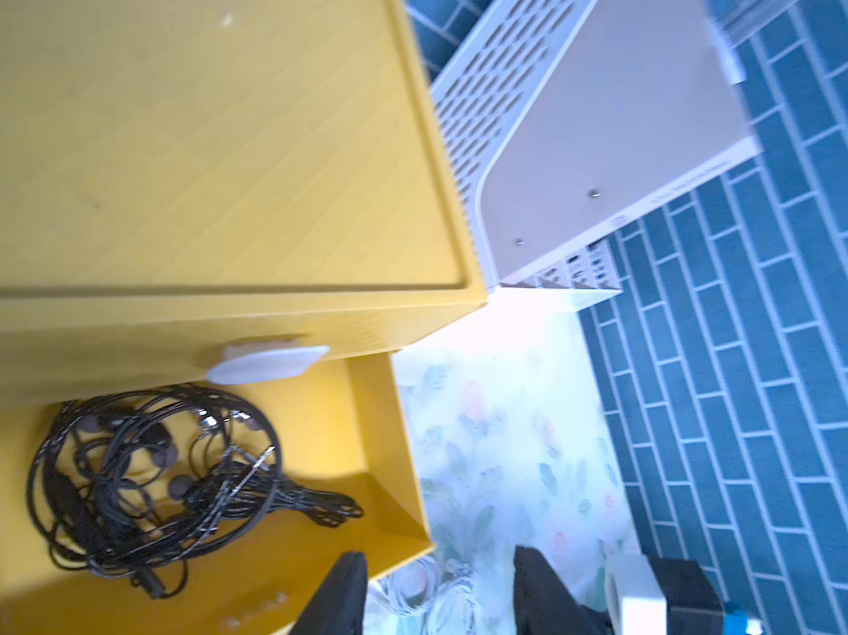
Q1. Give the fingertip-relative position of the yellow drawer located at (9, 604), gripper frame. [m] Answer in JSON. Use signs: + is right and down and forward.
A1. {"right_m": -0.18, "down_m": 0.07, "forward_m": 0.03}

